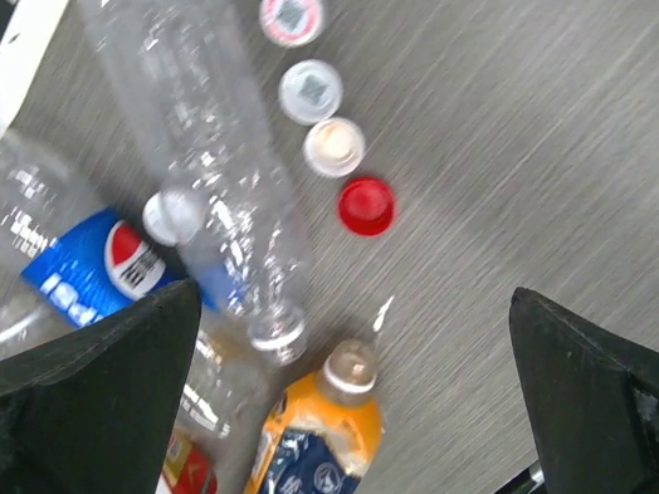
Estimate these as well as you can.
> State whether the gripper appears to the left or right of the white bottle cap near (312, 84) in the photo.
Right
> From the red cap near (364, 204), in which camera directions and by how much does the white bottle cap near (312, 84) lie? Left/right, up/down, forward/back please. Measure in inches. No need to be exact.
1 inch left, 2 inches up, 1 inch back
